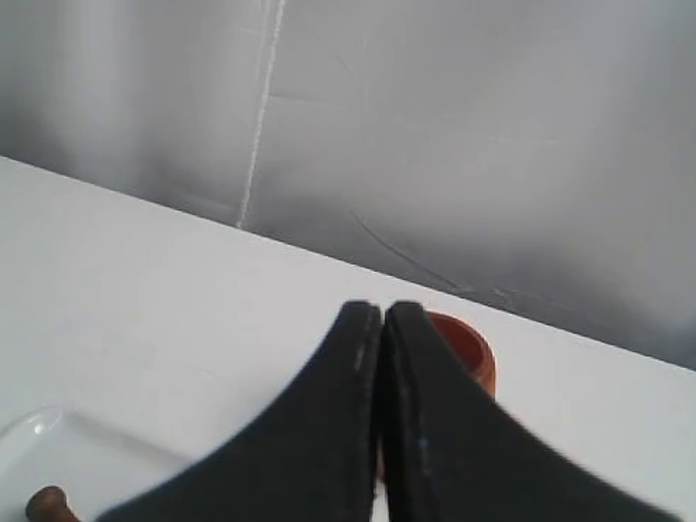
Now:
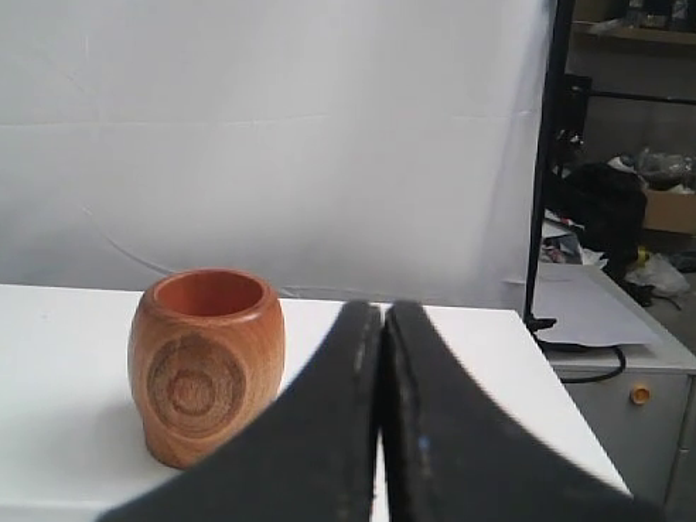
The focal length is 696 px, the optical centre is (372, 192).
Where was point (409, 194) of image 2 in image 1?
[646, 233]
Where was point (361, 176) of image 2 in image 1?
[598, 205]
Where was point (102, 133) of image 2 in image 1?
[363, 120]
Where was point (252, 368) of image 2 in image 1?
hidden
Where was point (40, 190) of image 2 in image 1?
[304, 158]
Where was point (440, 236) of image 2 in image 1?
[669, 281]
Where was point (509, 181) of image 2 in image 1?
out of view
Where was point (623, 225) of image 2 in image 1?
out of view
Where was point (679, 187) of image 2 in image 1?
out of view
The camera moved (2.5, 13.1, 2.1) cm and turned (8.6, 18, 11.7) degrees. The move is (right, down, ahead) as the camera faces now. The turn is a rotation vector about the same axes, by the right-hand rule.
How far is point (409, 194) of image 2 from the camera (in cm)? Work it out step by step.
Same point in image 1: (646, 233)
Lens distortion: small
With the camera's turn undone = (646, 233) rotated by (-8.6, -18, -11.7) degrees = (430, 301)
Shift in y = 301 - 194 = 107 px
Pixels from centre = 301 - 192 = 109 px
Depth = (focal length * move down - pixels from centre * move ahead) / shift = (696 * 13.1 - 109 * 2.1) / 107 = (9117.6 - 228.9) / 107 = 8888.7 / 107 = 83.1 cm
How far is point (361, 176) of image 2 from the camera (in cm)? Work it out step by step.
Same point in image 1: (598, 205)
Lens distortion: small
With the camera's turn undone = (598, 205) rotated by (-8.6, -18, -11.7) degrees = (383, 285)
Shift in y = 285 - 176 = 109 px
Pixels from centre = 285 - 192 = 93 px
Depth = (focal length * move down - pixels from centre * move ahead) / shift = (696 * 13.1 - 93 * 2.1) / 109 = (9117.6 - 195.3) / 109 = 8922.3 / 109 = 81.9 cm
